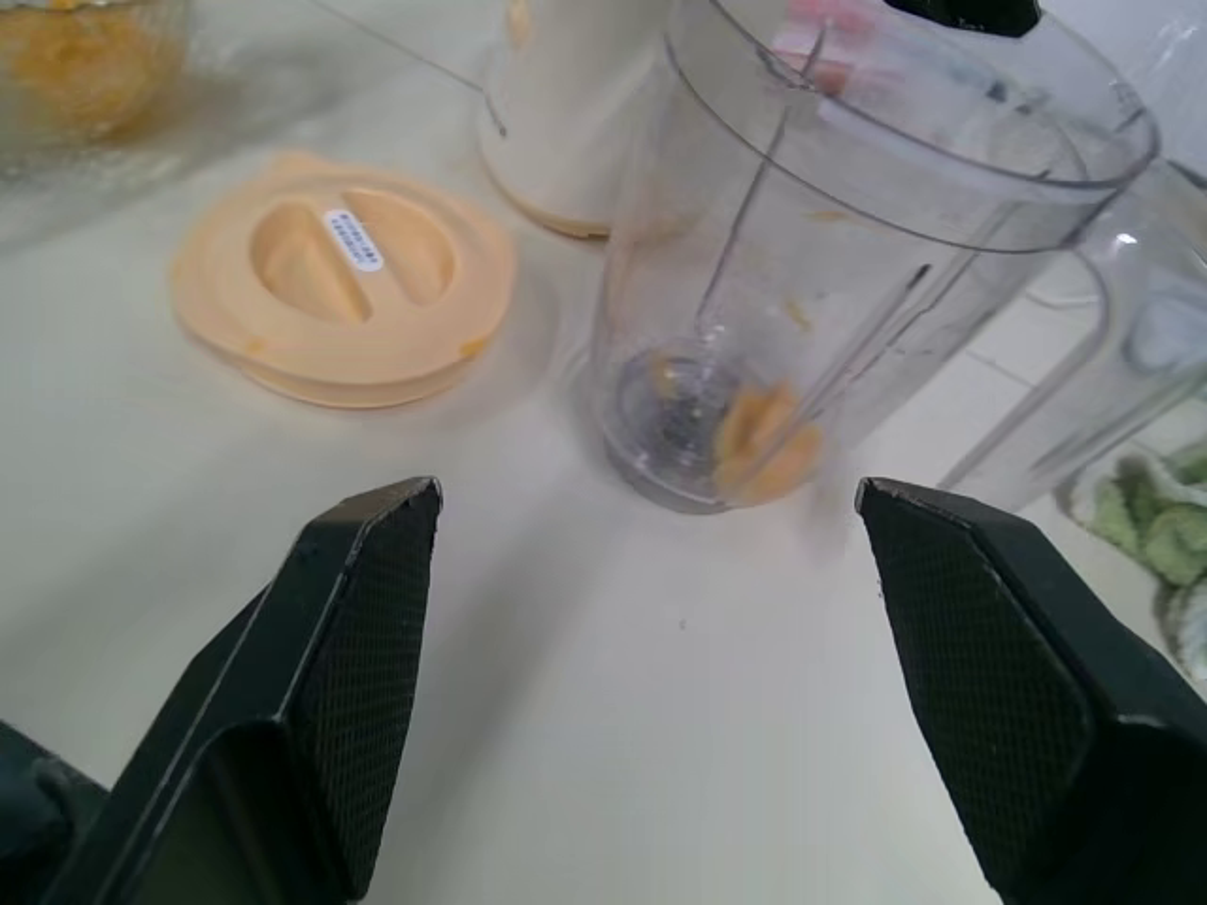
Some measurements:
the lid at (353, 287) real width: 11.8 centimeters
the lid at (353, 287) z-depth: 28.2 centimeters
